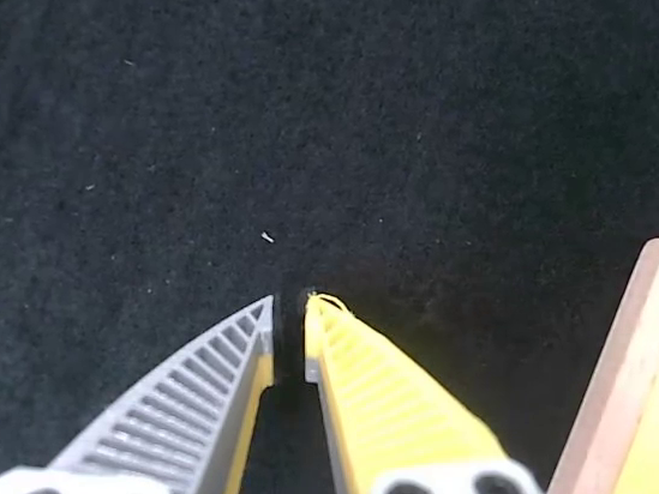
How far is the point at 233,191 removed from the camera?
0.135m

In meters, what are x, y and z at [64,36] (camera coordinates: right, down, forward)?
(-0.065, -0.052, 0.131)

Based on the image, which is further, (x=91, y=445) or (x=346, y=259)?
(x=346, y=259)

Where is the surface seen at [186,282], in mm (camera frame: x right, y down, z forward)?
(-35, 9, 134)

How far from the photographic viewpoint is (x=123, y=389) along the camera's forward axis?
0.132m

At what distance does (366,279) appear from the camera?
0.453 feet

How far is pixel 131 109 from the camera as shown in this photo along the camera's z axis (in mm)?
133

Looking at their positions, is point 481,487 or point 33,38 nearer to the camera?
point 481,487

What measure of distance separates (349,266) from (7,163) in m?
0.087

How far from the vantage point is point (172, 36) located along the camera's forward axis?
0.134m

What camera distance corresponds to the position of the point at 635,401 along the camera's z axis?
0.136 meters

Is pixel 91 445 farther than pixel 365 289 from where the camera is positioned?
No

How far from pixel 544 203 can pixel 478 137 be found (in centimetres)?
2.4

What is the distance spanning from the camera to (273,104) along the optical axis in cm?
13.6

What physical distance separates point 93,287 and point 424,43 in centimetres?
10.3

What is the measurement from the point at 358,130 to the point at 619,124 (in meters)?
0.069

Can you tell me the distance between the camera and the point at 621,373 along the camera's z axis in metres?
0.136

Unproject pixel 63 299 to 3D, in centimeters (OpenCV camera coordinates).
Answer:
(-6.5, 1.3, 13.1)

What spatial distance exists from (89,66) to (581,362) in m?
0.144

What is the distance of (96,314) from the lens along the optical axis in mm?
132
